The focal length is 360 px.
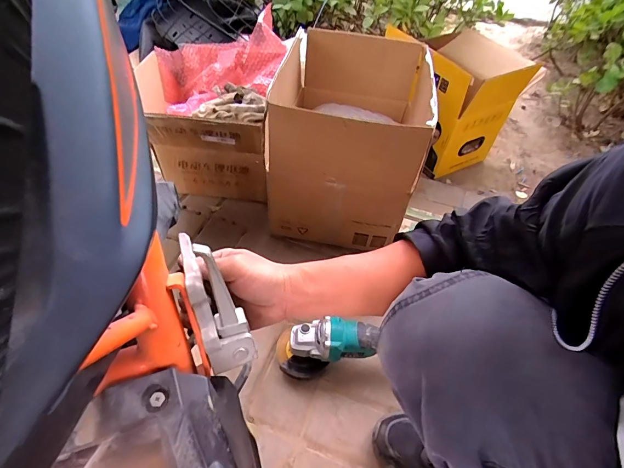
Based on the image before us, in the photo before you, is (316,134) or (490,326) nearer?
(490,326)

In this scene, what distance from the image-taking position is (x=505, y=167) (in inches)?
49.06

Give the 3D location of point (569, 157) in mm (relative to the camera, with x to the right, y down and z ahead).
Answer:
(911, -271, 1280)

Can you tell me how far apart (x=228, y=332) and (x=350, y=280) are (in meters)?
0.133

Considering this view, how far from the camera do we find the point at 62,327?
0.433 feet

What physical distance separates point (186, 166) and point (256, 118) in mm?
232

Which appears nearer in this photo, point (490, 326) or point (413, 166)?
point (490, 326)

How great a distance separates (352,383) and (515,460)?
416 millimetres

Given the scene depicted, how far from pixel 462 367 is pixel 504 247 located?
0.373ft

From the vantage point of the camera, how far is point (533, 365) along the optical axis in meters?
0.250

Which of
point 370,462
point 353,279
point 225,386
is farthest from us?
point 370,462

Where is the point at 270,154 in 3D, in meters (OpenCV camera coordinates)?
(-0.081, -0.154, 0.700)

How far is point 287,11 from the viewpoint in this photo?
1133mm

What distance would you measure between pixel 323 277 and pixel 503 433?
0.195 meters

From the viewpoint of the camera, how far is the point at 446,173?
1180 mm

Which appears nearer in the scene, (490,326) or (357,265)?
(490,326)

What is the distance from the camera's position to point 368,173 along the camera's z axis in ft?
2.274

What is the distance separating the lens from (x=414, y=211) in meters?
0.984

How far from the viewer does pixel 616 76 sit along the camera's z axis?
102.6 cm

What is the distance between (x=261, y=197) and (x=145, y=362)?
0.711 m

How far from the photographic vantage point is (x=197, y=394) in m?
0.273

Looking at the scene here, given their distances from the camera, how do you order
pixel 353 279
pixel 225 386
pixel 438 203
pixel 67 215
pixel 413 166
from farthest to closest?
pixel 438 203 → pixel 413 166 → pixel 353 279 → pixel 225 386 → pixel 67 215

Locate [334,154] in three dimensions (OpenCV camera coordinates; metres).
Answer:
(0.041, -0.148, 0.669)
